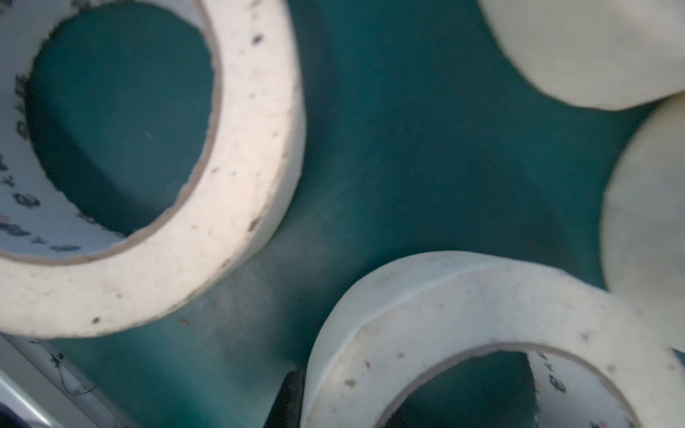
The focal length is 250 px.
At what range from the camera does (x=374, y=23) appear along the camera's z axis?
0.090 metres

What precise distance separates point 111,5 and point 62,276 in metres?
0.082

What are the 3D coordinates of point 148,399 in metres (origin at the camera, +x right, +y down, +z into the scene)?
(-0.078, 0.070, 0.100)

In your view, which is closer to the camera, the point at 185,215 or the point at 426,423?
the point at 185,215

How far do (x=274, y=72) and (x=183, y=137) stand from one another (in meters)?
0.051

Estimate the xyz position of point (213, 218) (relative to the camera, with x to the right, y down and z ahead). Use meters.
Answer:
(-0.032, 0.001, 0.063)

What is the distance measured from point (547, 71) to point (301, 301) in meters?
0.116

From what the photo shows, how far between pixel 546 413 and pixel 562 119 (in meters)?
0.109

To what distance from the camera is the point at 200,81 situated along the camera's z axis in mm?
89

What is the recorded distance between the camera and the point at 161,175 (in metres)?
0.091

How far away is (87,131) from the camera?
0.291 feet

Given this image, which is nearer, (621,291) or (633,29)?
(633,29)

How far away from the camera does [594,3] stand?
65 mm

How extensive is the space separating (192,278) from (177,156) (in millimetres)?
48

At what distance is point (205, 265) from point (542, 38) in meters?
0.116

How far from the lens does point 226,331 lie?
3.88 inches

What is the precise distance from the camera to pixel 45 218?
0.079 m

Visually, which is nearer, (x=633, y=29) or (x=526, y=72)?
(x=633, y=29)

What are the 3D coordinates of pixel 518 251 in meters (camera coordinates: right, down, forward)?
(0.071, 0.014, 0.102)

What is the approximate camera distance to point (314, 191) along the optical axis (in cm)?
9.5

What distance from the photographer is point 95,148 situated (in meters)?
0.089
